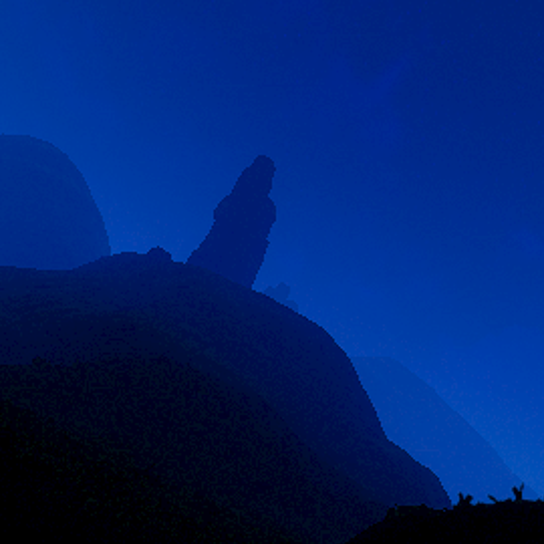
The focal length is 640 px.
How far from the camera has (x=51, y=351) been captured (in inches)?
1939

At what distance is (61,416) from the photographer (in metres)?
28.5

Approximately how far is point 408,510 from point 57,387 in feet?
75.0

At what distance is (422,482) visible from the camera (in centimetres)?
6610

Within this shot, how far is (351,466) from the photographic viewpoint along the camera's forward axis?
61.0m

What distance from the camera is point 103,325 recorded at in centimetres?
5204

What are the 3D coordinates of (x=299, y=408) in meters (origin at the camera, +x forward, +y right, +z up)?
(63.60, 2.72, -13.60)

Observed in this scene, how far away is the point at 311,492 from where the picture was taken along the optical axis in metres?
38.9

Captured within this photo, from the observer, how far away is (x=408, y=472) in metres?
66.0

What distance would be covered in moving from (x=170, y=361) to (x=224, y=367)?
16213 millimetres

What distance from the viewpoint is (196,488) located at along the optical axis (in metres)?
26.4

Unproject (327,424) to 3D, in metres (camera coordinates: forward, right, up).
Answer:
(65.22, 5.68, -15.61)

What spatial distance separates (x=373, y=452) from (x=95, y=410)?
41072 mm

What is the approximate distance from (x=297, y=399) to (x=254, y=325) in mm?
14622

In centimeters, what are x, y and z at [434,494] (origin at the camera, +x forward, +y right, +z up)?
(6756, 1732, -2375)

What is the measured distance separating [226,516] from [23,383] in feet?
50.1

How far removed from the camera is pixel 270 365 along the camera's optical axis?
6891 centimetres

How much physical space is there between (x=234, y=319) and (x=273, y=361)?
285 inches
